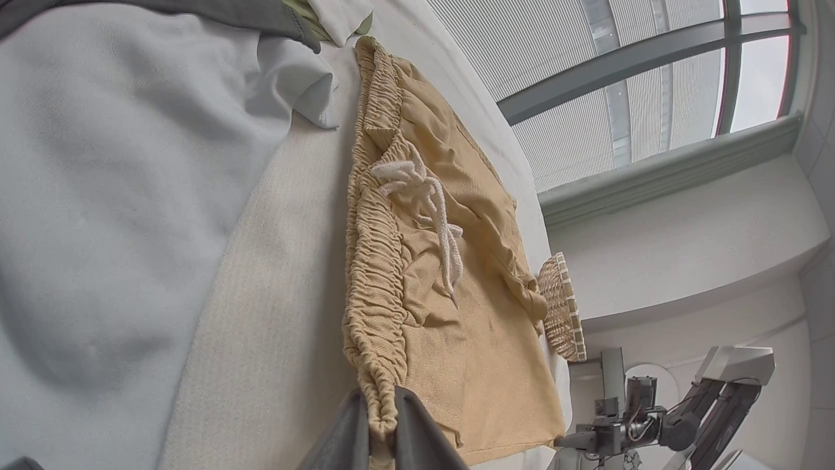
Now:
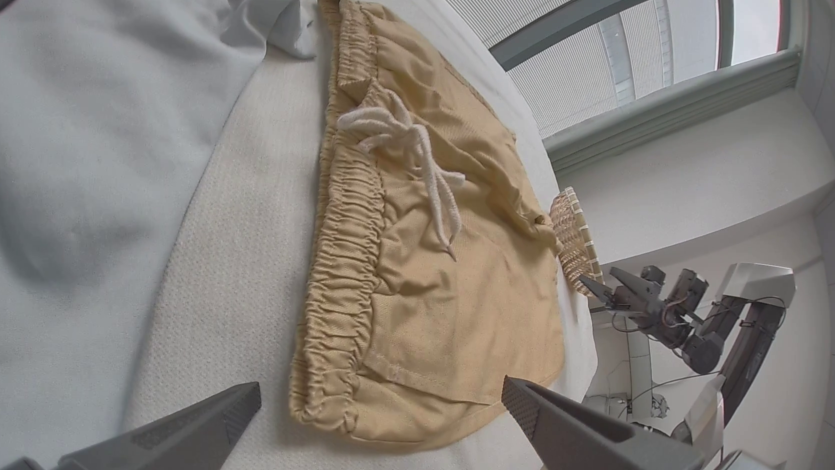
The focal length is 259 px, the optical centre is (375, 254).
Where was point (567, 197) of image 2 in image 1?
[557, 264]
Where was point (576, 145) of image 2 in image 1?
[570, 202]
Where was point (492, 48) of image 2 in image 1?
[500, 102]
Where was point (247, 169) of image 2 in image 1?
[261, 260]
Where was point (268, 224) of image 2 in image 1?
[278, 320]
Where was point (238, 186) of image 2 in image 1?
[251, 279]
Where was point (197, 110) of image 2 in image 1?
[217, 198]
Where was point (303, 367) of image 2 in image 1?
moved
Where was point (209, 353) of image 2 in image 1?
[220, 446]
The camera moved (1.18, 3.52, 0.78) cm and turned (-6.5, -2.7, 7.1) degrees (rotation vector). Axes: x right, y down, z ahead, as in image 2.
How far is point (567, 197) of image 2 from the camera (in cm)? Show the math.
Same point in image 1: (557, 264)
Lens distortion: too large to triangulate
Estimated depth ≈ 48.4 cm
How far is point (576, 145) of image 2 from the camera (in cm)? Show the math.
Same point in image 1: (570, 202)
Lens distortion: too large to triangulate
Estimated depth ≈ 143.5 cm
